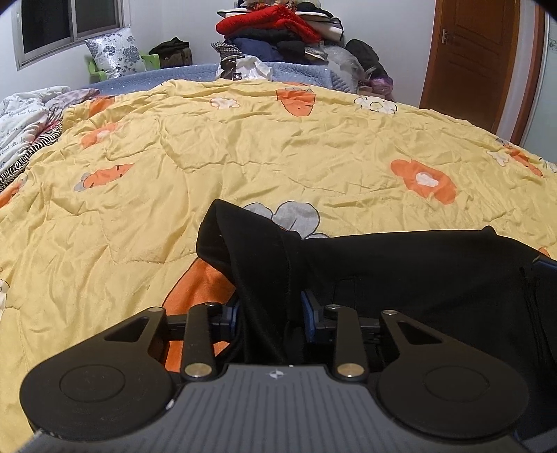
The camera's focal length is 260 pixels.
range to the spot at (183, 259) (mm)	203
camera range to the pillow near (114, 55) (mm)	1447
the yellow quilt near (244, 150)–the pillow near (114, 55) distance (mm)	2178
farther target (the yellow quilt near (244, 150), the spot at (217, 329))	yellow quilt near (244, 150)
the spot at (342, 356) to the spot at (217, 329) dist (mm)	52
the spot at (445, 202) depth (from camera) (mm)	265
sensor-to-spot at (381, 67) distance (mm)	1698
